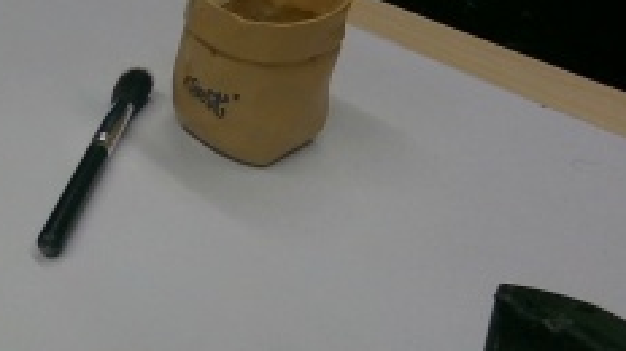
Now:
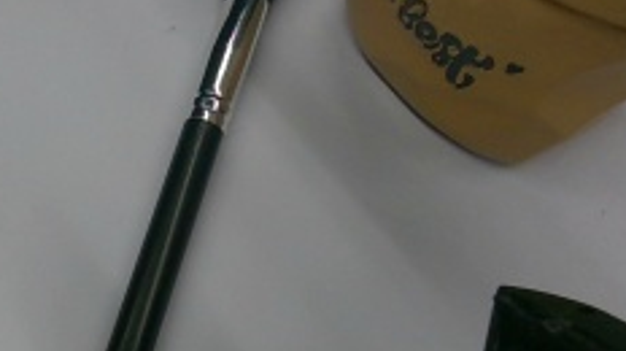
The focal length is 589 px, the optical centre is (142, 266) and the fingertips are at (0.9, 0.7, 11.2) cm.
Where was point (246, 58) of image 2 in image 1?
[122, 125]
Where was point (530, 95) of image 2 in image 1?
[250, 111]
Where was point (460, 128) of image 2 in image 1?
[231, 145]
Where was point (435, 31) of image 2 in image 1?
[203, 90]
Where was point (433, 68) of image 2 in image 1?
[208, 112]
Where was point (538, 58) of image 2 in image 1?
[243, 88]
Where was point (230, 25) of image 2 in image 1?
[114, 110]
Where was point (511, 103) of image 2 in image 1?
[244, 119]
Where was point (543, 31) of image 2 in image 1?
[240, 75]
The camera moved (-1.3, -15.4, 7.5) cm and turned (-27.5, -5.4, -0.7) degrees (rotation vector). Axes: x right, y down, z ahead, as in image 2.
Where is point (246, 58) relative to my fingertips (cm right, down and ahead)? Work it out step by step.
In image 1: (122, 125)
Lens distortion: small
With the camera's turn undone = (122, 125) rotated by (27.5, 5.4, 0.7) degrees = (185, -246)
Parallax in y = -246 - 58 = -304 px
Pixels from centre = -246 - 266 = -512 px
Depth = (focal length * move down - pixels from centre * move ahead) / parallax = (589 * (-15.4) - (-512) * 7.5) / (-304) = (-9070.6 - (-3840)) / (-304) = -5230.6 / (-304) = 17.2 cm
Right of the camera = (x - centre x) * depth / focal length = (246 - 142) * 17.2 / 589 = 3.0 cm
Down from the camera = (y - centre y) * depth / focal length = (58 - 266) * 17.2 / 589 = -6.1 cm
From the fingertips = (right, down, depth) - fingertips = (3.0, -6.1, 17.2) - (0.9, 0.7, 11.2) = (2.1, -6.8, 6.0) cm
Would closing now pinch that exact spot? no
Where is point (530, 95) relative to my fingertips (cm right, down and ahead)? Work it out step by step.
In image 1: (250, 111)
Lens distortion: small
With the camera's turn undone = (250, 111) rotated by (27.5, 5.4, 0.7) degrees = (358, -278)
Parallax in y = -278 - 95 = -373 px
Pixels from centre = -278 - 266 = -544 px
Depth = (focal length * move down - pixels from centre * move ahead) / parallax = (589 * (-15.4) - (-544) * 7.5) / (-373) = (-9070.6 - (-4080)) / (-373) = -4990.6 / (-373) = 13.4 cm
Right of the camera = (x - centre x) * depth / focal length = (530 - 142) * 13.4 / 589 = 8.8 cm
Down from the camera = (y - centre y) * depth / focal length = (95 - 266) * 13.4 / 589 = -3.9 cm
From the fingertips = (right, down, depth) - fingertips = (8.8, -3.9, 13.4) - (0.9, 0.7, 11.2) = (7.9, -4.6, 2.2) cm
Would closing now pinch that exact spot? no
